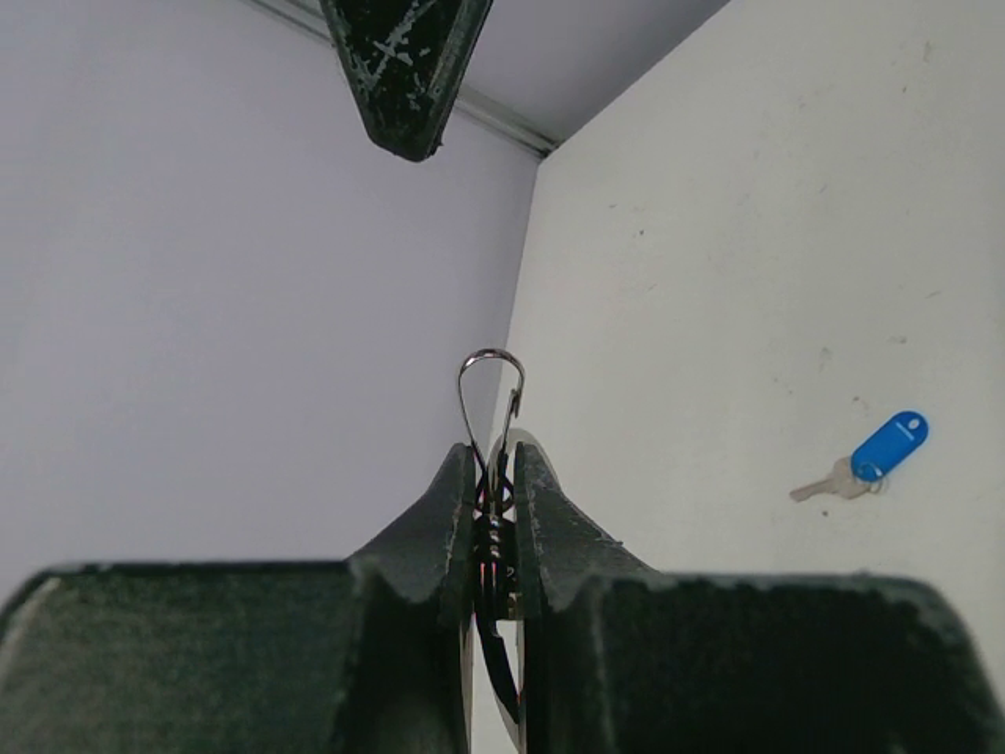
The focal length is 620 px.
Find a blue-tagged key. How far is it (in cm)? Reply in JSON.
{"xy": [902, 435], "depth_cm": 34.1}
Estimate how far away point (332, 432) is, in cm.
72.8
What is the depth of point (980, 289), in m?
0.331
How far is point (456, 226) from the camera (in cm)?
85.8
